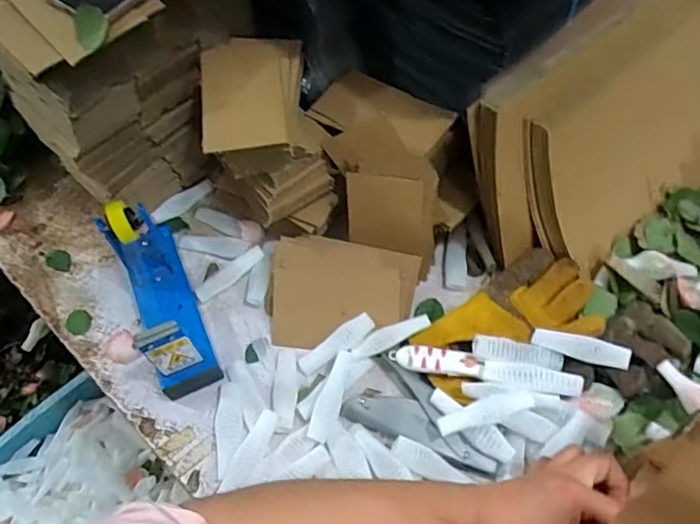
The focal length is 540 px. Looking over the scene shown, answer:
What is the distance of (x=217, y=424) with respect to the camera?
0.554 metres

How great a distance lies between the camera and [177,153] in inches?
26.74

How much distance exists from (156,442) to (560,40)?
561 mm

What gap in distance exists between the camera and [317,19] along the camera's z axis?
588 mm

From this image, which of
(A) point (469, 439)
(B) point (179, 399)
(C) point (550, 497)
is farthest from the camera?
(B) point (179, 399)

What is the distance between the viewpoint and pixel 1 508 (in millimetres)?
1071

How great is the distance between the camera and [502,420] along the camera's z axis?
0.500m

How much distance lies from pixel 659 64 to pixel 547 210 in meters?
0.227

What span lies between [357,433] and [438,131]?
0.323 m

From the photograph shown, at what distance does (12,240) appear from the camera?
72.0 centimetres

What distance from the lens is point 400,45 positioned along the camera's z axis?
584 millimetres

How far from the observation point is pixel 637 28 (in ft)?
1.905

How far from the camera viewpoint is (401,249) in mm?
589

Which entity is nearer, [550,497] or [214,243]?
[550,497]

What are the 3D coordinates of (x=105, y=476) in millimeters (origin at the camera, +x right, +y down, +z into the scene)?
(-493, 432, 1096)

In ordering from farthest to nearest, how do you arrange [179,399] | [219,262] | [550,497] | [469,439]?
1. [219,262]
2. [179,399]
3. [469,439]
4. [550,497]

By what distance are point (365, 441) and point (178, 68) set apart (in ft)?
1.395

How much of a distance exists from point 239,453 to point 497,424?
24.9 cm

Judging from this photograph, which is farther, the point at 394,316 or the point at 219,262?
the point at 219,262

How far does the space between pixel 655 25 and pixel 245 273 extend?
535mm

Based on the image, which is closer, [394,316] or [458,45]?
[458,45]

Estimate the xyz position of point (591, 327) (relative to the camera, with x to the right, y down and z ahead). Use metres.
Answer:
(0.246, 0.066, 0.555)

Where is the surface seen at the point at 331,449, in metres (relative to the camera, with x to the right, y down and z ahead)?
(-0.018, 0.181, 0.526)
